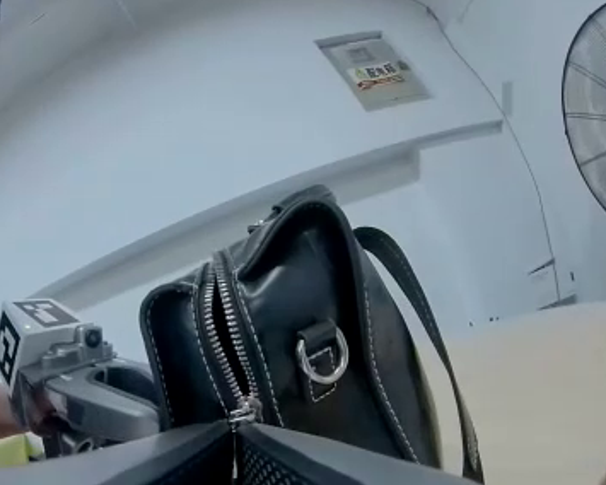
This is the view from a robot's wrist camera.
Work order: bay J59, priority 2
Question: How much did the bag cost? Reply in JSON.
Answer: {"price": null, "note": "can't tell from the photo"}

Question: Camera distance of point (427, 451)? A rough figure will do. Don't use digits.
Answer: One hundred twelve millimetres

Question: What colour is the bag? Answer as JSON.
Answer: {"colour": "black"}

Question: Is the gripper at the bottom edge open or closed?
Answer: Closed, or nearly so

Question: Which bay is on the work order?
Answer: Bay J59

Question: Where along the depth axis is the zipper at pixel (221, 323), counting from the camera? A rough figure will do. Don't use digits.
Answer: Ninety-nine millimetres

